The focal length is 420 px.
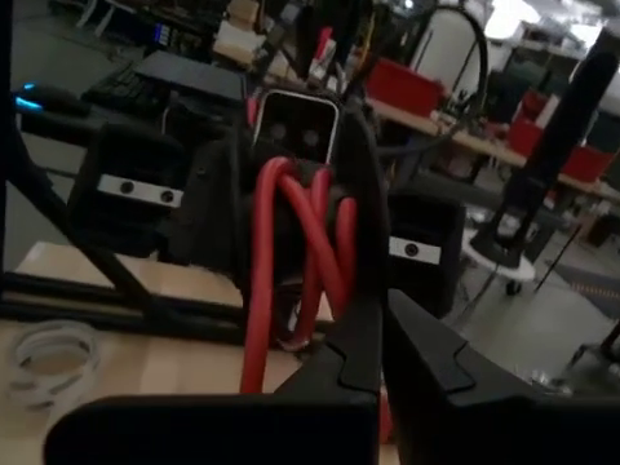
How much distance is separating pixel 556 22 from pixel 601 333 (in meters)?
3.66

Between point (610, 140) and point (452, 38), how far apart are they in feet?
7.66

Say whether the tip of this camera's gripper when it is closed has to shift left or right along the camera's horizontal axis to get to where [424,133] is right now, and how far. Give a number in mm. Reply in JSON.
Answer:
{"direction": "right", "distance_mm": 638}

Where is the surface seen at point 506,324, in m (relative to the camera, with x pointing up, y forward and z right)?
(-0.612, 2.691, 1.306)

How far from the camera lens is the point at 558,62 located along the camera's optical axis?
15.400ft

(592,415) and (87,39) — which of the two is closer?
(592,415)

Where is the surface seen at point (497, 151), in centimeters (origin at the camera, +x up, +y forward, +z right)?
(48.2, 243.1, 112.1)

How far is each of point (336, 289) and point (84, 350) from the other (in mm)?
526

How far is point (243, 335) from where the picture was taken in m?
0.66

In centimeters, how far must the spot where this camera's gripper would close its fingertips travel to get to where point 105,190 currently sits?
15.8

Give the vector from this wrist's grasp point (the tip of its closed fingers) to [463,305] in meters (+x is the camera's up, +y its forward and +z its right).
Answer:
(-0.455, 2.557, 0.978)

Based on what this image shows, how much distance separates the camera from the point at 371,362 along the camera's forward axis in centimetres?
6.6

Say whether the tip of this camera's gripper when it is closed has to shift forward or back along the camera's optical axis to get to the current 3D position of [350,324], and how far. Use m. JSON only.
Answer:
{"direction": "back", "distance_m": 0.027}

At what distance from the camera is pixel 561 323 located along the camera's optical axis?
116.80 inches

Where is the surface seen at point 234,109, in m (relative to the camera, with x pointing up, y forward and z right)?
(0.288, 0.998, -0.175)

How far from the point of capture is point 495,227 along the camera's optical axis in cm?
184.4

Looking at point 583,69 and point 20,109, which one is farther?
point 583,69

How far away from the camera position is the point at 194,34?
3255 mm

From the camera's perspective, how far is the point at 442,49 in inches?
199.12

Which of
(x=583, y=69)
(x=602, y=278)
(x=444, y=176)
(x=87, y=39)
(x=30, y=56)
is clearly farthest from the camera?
(x=602, y=278)

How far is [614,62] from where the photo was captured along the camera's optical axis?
1407 millimetres

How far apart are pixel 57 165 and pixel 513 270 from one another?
2.51 m

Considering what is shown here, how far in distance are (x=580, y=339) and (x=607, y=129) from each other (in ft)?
11.28

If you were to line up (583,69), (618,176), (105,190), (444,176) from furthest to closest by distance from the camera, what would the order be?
(618,176)
(444,176)
(583,69)
(105,190)

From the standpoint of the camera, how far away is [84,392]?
501 mm

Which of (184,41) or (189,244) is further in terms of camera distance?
(184,41)

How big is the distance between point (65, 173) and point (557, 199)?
315.6cm
